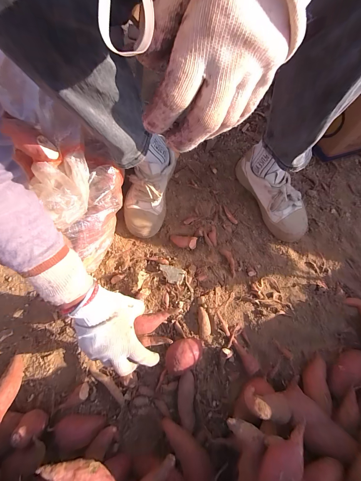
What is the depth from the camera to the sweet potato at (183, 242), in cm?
54.5
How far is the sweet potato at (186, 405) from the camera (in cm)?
43.7
